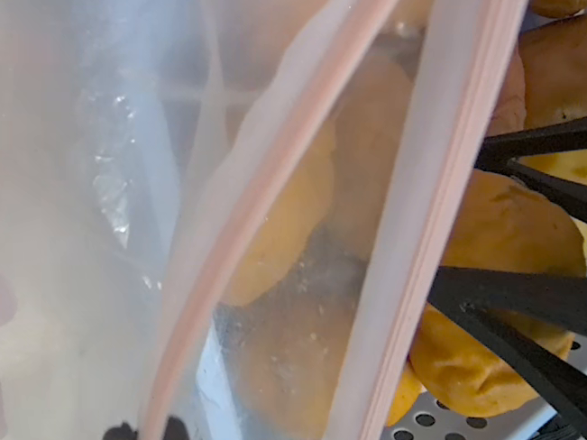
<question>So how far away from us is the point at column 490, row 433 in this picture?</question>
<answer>12.3 inches</answer>
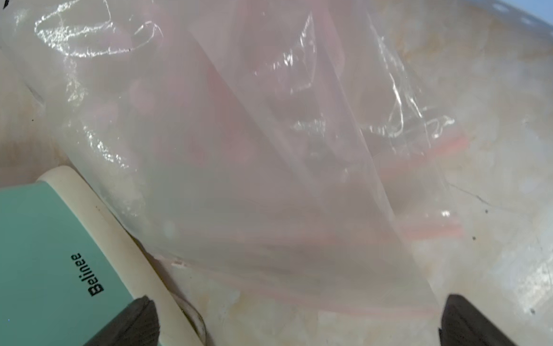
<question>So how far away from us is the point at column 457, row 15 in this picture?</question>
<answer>7.0 inches</answer>
